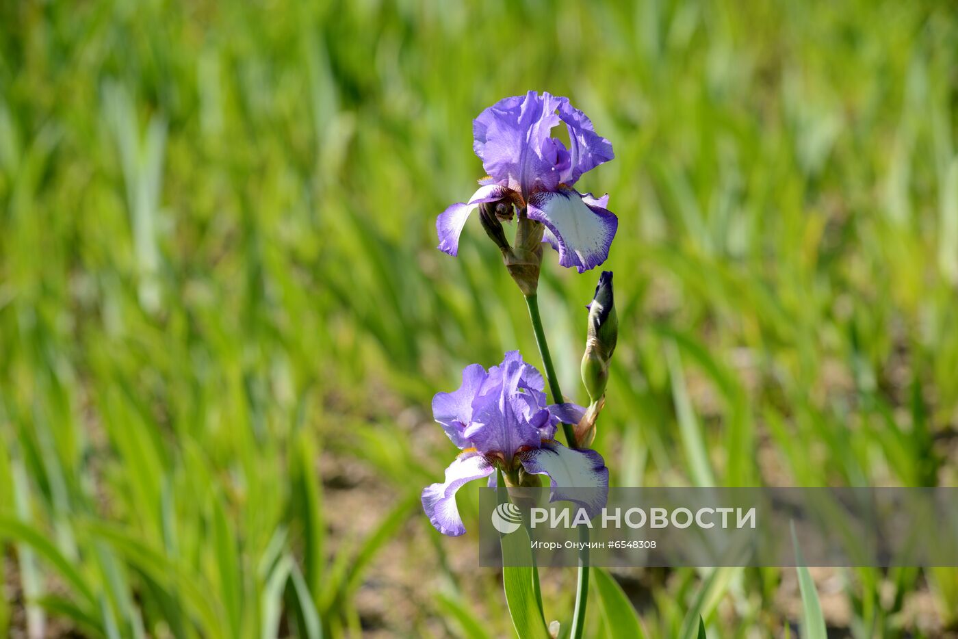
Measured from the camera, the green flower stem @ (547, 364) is 72.1 centimetres away.
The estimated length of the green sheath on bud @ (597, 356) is 9.8 centimetres.
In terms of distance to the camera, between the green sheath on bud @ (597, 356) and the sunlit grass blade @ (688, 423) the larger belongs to the sunlit grass blade.
